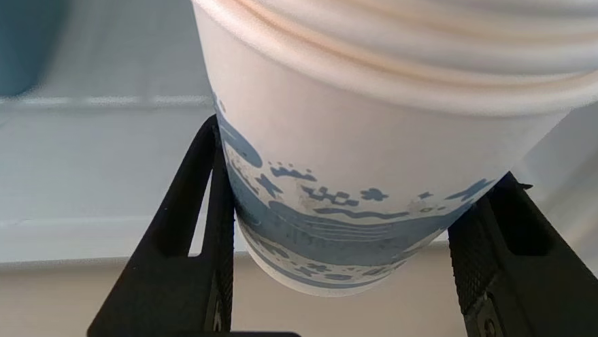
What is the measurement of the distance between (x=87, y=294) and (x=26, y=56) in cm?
11.0

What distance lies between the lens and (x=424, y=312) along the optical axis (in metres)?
0.214

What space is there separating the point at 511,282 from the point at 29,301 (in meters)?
0.210

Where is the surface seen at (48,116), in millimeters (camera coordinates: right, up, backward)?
(-117, 24, -205)

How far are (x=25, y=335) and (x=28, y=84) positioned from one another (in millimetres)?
111

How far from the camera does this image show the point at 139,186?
0.619ft

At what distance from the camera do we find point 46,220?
0.584 feet

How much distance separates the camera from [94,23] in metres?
0.236

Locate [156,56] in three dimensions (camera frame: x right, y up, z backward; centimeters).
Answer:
(-7.5, 5.9, -23.1)

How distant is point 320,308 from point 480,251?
13.4 centimetres

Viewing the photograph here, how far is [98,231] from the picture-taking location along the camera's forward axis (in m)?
0.178

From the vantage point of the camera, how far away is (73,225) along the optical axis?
0.178m

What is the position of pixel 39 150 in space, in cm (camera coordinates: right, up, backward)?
(-11.5, 0.8, -19.5)

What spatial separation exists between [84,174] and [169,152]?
0.037m

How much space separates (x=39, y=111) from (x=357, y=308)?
0.176m

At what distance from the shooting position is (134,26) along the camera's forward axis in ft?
0.789

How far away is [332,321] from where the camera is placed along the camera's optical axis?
210 millimetres

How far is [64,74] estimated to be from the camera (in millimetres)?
212
